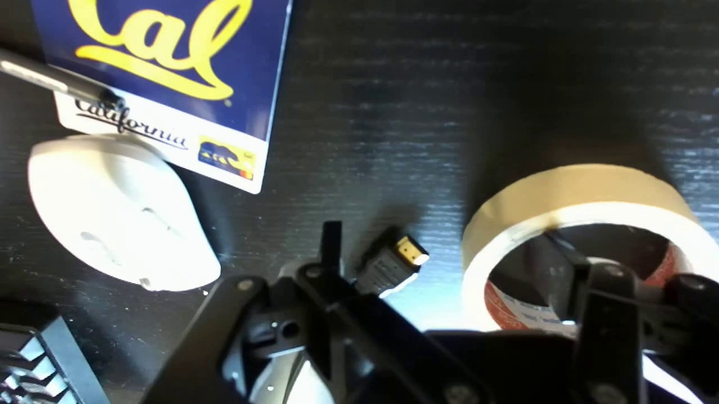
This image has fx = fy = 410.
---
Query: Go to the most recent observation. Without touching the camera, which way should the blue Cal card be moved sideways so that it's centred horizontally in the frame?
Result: right
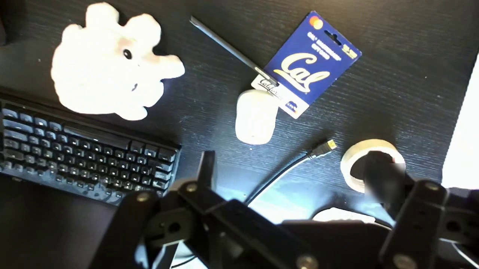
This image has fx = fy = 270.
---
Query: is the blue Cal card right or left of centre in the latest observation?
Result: right
